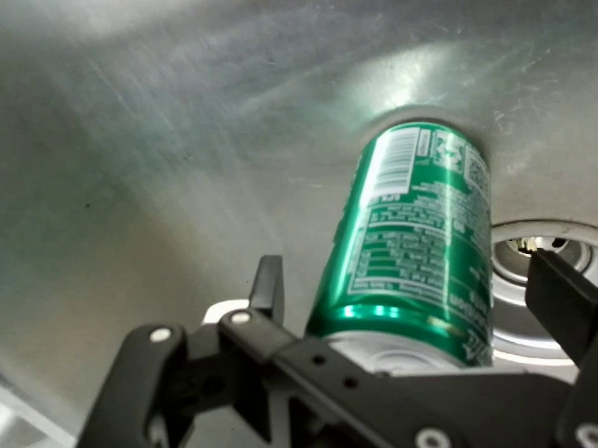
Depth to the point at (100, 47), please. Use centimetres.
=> Depth: 17.9 cm.
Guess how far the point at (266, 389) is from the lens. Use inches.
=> Estimated at 3.9 in.
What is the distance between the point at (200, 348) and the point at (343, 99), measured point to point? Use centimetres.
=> That's roughly 11.4 cm.
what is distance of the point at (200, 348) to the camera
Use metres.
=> Estimated at 0.114 m.
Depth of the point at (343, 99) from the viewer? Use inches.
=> About 7.2 in from the camera.
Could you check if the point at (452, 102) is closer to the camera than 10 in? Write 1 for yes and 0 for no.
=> 1
